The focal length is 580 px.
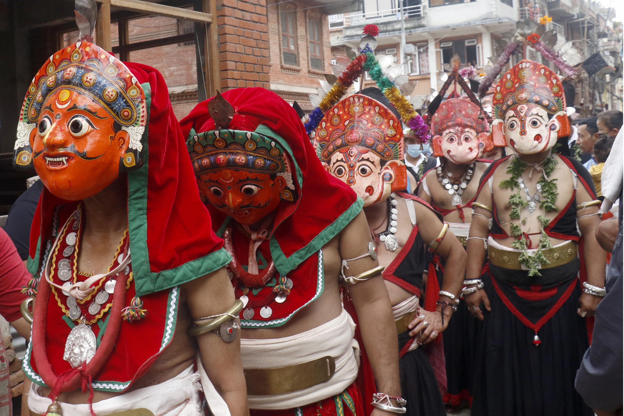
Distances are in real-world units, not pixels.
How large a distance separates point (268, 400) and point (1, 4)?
7054mm

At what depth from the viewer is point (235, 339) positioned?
175 cm

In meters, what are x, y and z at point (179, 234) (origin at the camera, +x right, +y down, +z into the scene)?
(-0.37, 0.07, 1.61)

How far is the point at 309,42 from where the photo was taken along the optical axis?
632 inches

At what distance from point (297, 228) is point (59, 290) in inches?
35.4

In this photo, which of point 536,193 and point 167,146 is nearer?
point 167,146

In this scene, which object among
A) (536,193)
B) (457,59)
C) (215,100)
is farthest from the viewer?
(457,59)

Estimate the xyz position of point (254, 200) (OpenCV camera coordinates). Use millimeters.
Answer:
(-210, -28, 2113)

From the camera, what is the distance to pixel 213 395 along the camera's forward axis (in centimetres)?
169

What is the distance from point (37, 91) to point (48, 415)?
34.5 inches

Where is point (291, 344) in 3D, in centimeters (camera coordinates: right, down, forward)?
(-8, 51, 216)

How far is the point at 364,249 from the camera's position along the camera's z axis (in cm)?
233

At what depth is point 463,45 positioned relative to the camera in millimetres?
30906

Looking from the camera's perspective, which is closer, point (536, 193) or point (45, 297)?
point (45, 297)

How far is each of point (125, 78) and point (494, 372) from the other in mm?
3658

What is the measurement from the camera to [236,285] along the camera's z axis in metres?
2.29

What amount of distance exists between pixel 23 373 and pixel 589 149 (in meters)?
7.89

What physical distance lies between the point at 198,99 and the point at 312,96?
11.2 feet

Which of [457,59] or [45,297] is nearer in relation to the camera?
[45,297]

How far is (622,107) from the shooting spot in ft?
8.57

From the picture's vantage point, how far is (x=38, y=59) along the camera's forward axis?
7.57 meters

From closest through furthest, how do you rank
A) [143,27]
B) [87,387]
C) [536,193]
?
[87,387] → [536,193] → [143,27]

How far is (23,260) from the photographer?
3285mm
